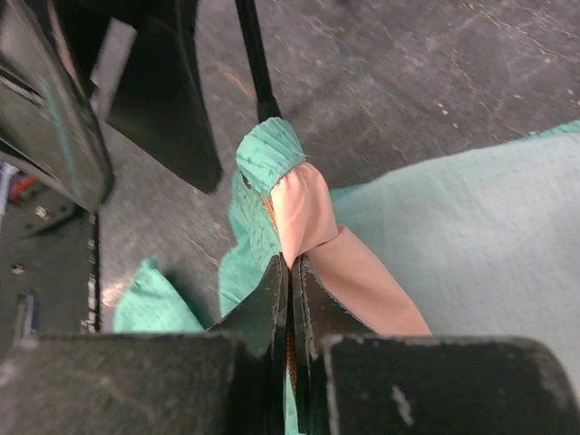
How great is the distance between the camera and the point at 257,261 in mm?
238

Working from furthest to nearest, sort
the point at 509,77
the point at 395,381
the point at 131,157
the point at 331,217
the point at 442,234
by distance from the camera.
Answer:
the point at 131,157
the point at 509,77
the point at 442,234
the point at 331,217
the point at 395,381

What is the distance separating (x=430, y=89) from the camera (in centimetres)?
27.8

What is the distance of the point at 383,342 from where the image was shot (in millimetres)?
34

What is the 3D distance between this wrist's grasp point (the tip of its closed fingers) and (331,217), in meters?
0.023

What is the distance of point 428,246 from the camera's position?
0.227 metres

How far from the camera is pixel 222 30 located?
1.332 feet

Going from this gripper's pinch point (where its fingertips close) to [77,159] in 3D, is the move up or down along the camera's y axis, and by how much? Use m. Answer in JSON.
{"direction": "up", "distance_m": 0.035}

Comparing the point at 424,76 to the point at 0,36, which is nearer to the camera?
the point at 0,36

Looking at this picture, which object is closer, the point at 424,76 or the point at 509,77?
the point at 509,77

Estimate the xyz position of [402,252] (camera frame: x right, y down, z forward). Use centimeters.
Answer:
(6.7, 2.1, 23.0)

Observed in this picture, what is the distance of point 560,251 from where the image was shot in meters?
0.200

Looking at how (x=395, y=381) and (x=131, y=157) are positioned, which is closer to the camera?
(x=395, y=381)

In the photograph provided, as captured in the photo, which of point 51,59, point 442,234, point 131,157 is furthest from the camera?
point 131,157

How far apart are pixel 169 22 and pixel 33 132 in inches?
3.78

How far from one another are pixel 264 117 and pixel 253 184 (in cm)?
17.1

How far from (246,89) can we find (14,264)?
10.34 inches

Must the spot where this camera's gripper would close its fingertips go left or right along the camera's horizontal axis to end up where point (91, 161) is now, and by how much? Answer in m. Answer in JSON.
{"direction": "left", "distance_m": 0.063}

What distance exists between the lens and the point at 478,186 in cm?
22.5

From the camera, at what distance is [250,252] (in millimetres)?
246

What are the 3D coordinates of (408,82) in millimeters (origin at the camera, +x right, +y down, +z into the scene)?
(88, -99, 288)

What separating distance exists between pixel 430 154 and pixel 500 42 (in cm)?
10.2

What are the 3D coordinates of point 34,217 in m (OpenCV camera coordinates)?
(-0.239, 0.001, 0.369)

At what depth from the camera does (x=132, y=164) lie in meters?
0.364

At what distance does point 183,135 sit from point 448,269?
16.0 centimetres

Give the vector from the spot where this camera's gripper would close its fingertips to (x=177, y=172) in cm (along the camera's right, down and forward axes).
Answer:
(-5.8, -4.0, 5.0)

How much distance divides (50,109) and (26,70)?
1.4cm
